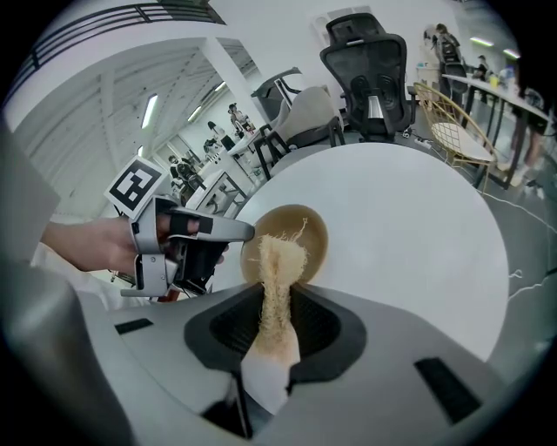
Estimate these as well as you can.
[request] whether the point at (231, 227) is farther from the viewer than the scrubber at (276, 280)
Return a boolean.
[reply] true
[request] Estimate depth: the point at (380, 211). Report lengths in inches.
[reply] 6.5
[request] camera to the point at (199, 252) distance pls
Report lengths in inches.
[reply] 6.6
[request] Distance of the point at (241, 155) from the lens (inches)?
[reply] 81.4
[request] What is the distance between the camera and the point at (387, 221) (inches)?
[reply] 6.0
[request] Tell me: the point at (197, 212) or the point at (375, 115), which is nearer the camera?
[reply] point at (197, 212)
